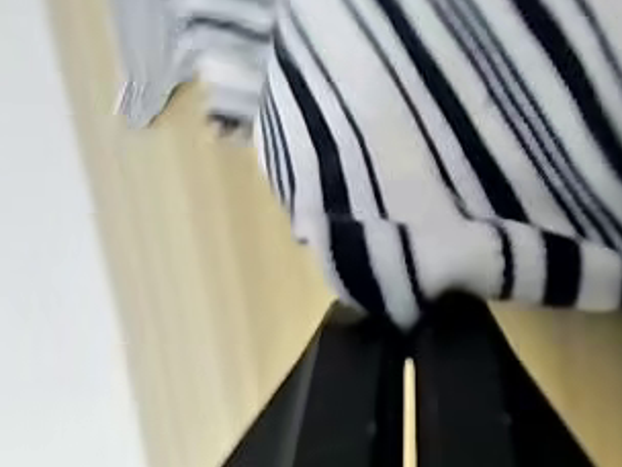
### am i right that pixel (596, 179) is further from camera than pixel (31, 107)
Nope

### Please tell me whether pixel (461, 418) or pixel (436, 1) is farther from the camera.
Pixel (436, 1)

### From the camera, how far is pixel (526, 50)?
9 centimetres

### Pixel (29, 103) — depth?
57 centimetres

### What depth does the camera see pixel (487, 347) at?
7 centimetres

